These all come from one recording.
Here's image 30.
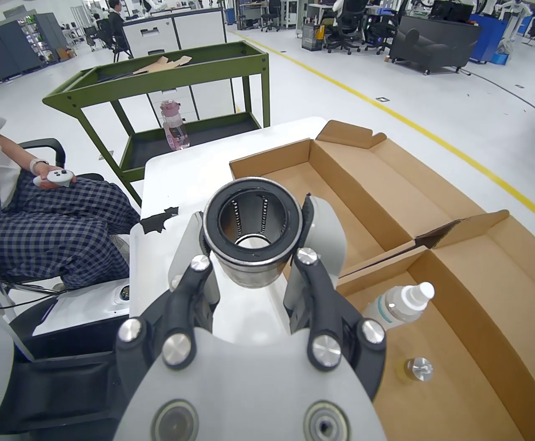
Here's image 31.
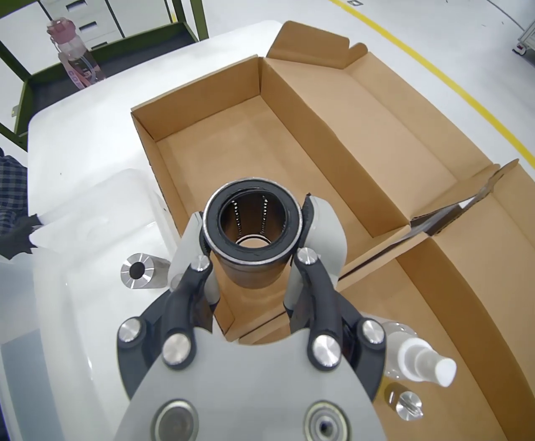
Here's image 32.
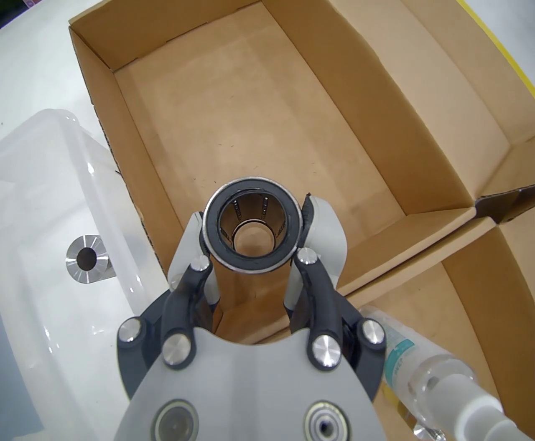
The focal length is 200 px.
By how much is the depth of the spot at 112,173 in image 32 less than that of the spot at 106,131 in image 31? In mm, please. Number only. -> 215
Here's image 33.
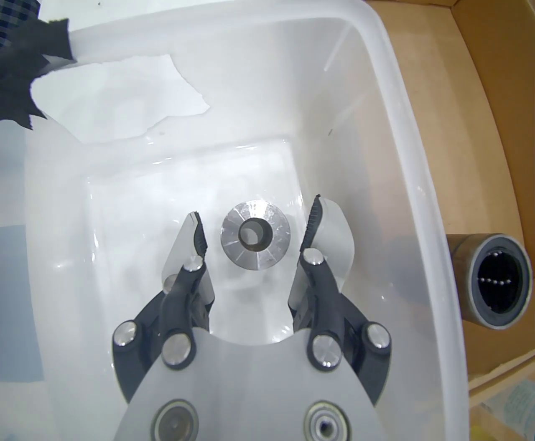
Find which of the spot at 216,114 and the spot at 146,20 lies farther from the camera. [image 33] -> spot at 216,114
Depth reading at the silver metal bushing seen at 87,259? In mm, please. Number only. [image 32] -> 154
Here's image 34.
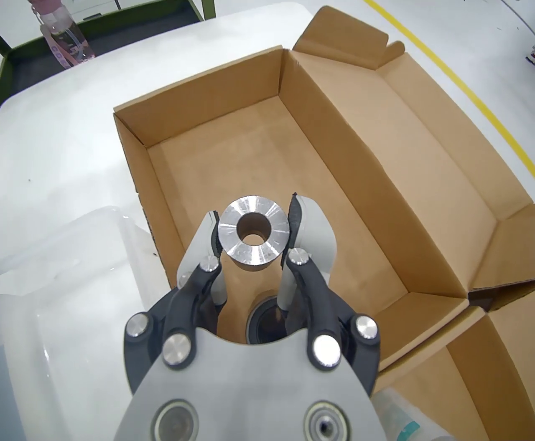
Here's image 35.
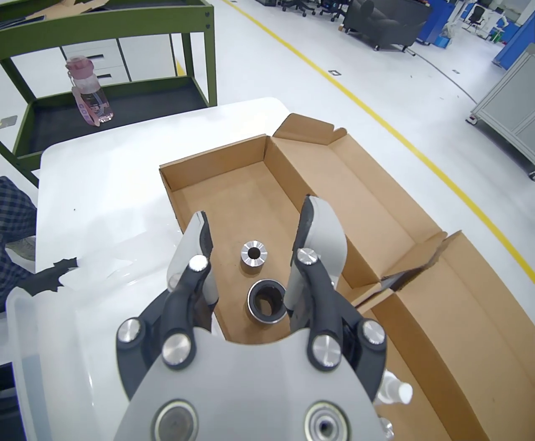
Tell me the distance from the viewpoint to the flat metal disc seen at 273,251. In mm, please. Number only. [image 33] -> 107
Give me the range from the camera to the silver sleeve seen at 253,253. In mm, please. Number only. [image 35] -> 298
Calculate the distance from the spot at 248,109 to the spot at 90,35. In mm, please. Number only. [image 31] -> 1711
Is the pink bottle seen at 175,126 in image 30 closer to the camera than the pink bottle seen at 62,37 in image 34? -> No.
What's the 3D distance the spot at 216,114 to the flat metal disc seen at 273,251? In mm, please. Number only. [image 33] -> 88
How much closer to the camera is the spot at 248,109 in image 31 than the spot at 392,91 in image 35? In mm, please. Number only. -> 1605
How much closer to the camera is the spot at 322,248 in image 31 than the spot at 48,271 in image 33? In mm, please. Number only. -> 42
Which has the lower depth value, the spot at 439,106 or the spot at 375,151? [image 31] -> spot at 375,151
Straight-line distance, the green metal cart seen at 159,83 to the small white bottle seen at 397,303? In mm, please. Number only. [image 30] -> 801
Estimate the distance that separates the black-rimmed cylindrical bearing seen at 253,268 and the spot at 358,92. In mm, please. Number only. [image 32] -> 180
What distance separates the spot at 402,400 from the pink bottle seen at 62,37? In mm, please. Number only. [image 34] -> 978
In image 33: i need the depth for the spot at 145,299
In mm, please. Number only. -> 149
